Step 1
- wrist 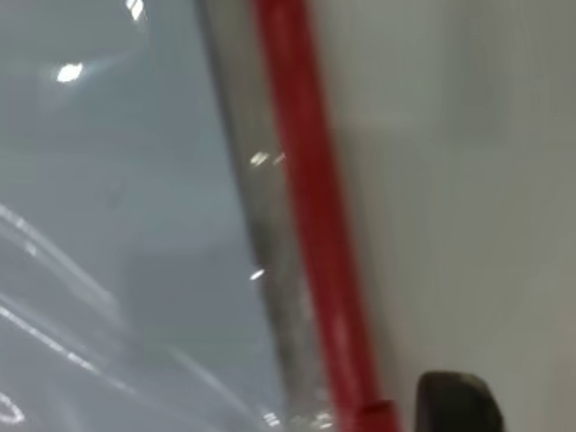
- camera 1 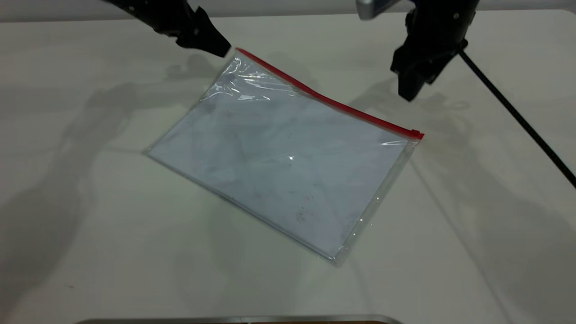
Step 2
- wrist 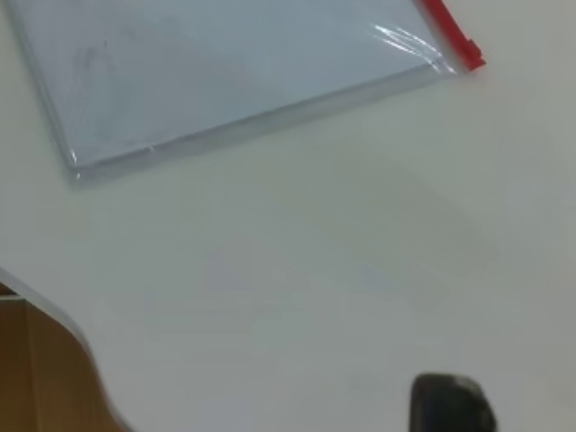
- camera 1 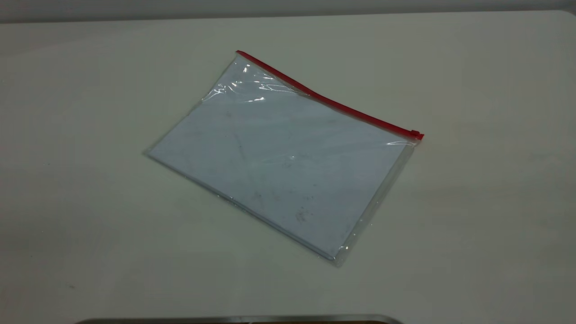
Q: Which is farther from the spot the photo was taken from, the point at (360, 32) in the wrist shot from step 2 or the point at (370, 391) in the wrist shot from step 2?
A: The point at (360, 32) in the wrist shot from step 2.
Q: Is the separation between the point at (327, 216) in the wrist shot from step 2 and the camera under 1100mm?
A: Yes.
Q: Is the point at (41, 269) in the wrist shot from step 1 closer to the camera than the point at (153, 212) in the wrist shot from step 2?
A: Yes.
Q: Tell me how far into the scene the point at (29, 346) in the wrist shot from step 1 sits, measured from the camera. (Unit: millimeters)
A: 188mm.
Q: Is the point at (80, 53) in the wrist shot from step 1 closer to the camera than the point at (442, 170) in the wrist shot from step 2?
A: Yes.
